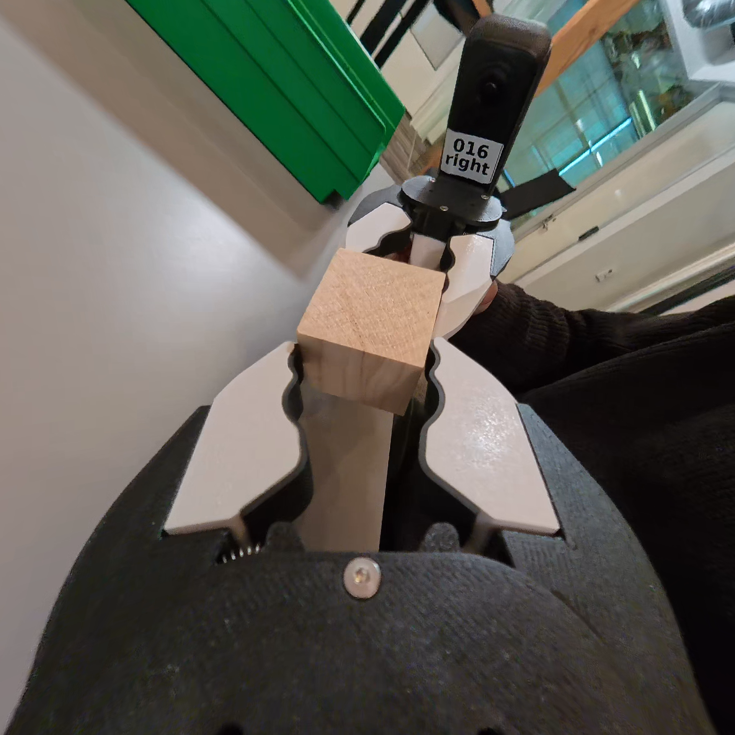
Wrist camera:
<question>How distant is the white table seen at (99,278) from the green bin seen at (278,79)?</question>
<answer>Roughly 25.0 centimeters</answer>
<question>Say the depth of the light wooden cube seen at (374,318).</question>
<answer>Roughly 12.3 centimeters</answer>
<question>What's the z-distance of the white table seen at (99,278) from the camera?</question>
<answer>Roughly 15.2 centimeters</answer>
<question>At what distance from the camera does the green bin seen at (278,79) appear?</question>
<answer>Roughly 27.4 centimeters</answer>
